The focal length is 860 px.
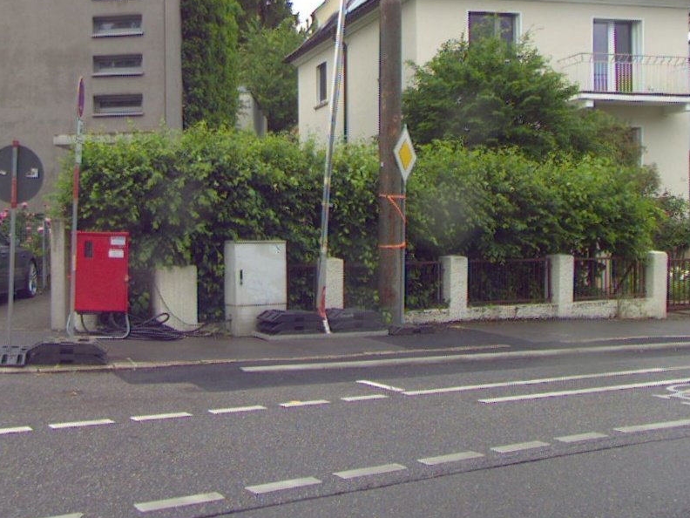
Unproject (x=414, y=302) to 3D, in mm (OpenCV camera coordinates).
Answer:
(1012, 626, 13639)

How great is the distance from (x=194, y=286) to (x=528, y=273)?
6644 millimetres

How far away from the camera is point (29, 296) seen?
13.6 metres

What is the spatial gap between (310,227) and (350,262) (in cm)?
106

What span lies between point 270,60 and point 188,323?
30.7m

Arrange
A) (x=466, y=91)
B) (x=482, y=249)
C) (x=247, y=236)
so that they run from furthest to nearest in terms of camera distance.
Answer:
(x=466, y=91)
(x=482, y=249)
(x=247, y=236)

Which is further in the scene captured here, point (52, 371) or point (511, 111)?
point (511, 111)

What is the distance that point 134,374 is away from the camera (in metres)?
8.16

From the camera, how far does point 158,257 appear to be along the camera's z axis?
1111 centimetres

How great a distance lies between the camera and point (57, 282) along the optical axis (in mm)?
10753

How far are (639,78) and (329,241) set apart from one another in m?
17.2

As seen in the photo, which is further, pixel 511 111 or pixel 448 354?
pixel 511 111

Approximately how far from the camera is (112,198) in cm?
1092

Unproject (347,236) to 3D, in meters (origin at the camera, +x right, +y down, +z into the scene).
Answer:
(-0.01, -0.32, 13.01)

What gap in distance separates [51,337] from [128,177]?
3142 millimetres

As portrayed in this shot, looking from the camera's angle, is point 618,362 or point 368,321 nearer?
point 618,362

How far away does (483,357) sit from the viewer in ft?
34.4

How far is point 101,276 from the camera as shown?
34.0 feet

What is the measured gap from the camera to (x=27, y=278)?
1453cm

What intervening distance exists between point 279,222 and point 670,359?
505 cm

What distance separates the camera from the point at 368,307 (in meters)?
12.0

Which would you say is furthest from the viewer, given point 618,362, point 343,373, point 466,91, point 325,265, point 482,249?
point 466,91

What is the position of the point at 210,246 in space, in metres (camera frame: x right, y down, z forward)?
(-1.83, -0.16, 11.57)
